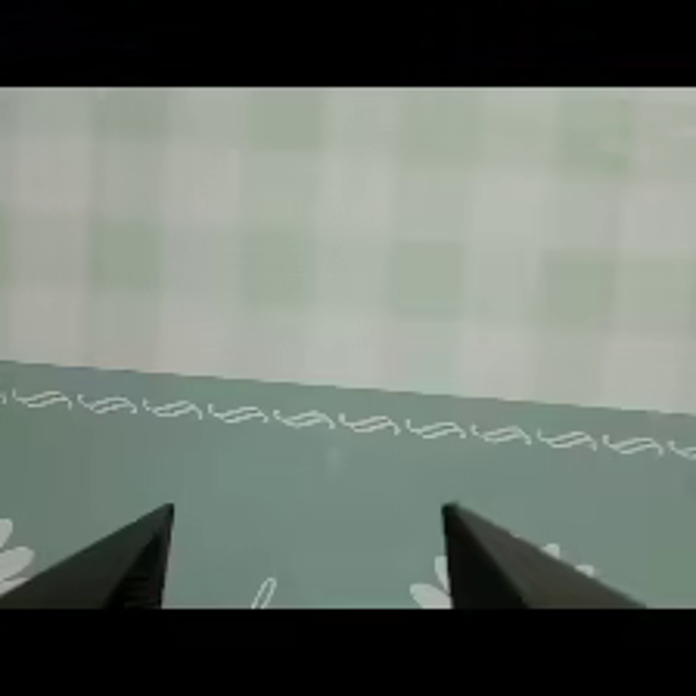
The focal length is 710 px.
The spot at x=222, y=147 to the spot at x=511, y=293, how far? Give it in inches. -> 6.7 in
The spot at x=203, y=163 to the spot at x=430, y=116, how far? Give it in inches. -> 4.8 in
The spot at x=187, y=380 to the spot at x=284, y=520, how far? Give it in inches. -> 3.7 in
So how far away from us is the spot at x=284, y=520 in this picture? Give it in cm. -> 39.9 cm
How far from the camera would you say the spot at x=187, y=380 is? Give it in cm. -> 39.1 cm
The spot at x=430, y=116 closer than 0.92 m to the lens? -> yes
